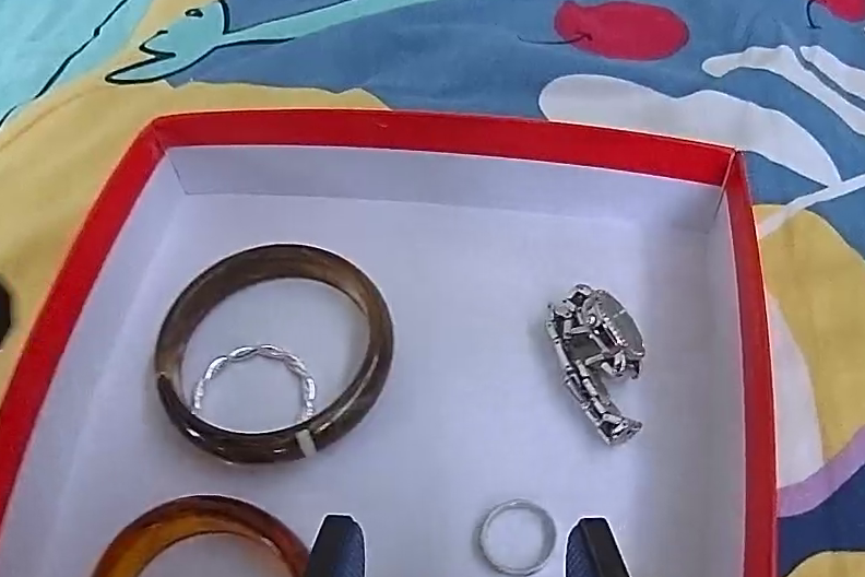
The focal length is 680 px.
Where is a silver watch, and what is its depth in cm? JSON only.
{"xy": [596, 363], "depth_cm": 19.1}
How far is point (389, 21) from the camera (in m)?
0.288
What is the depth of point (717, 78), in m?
0.252
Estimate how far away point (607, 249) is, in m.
0.217
